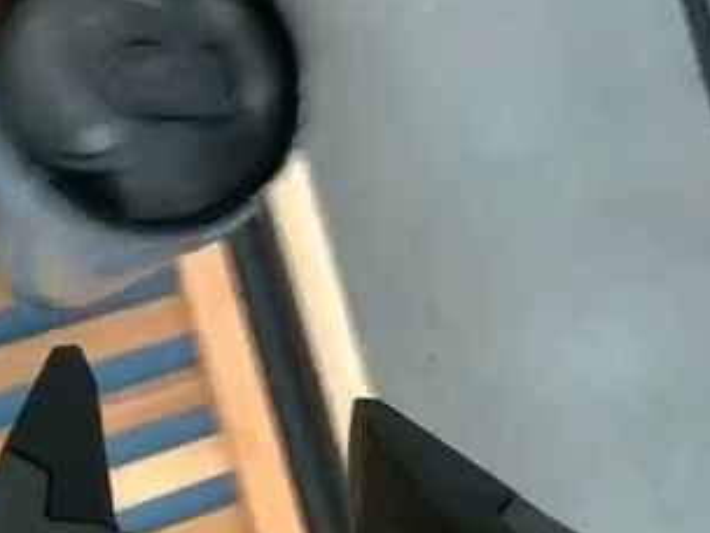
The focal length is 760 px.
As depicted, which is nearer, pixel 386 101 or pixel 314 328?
pixel 314 328

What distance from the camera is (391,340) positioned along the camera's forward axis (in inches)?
46.23

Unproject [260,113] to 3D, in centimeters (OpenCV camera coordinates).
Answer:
(-1.4, -2.2, 11.0)

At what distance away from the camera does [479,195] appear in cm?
126.1

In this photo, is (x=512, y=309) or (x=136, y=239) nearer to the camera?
(x=136, y=239)

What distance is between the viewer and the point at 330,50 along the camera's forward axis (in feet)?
3.851

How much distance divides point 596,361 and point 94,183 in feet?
4.258

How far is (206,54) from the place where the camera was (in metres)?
0.107

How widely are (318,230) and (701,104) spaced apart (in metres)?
1.359

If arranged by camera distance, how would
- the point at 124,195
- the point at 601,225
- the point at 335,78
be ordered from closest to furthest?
the point at 124,195 → the point at 335,78 → the point at 601,225

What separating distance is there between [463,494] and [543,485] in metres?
1.242

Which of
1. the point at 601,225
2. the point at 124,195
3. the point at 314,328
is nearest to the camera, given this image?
the point at 124,195

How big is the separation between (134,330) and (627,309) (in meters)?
1.219

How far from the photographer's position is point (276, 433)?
0.262m

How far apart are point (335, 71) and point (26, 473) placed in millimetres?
1148

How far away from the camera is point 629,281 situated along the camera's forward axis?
4.481 ft

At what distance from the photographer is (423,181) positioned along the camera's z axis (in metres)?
1.221

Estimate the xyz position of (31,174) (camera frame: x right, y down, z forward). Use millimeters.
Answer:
(-43, -13, 96)

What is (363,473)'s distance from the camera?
96 millimetres

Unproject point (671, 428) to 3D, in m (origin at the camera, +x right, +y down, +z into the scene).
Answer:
(0.512, 0.272, 1.365)

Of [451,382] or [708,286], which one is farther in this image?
[708,286]

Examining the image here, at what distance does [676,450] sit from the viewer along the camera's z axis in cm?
136.3

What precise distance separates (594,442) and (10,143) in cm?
130.7
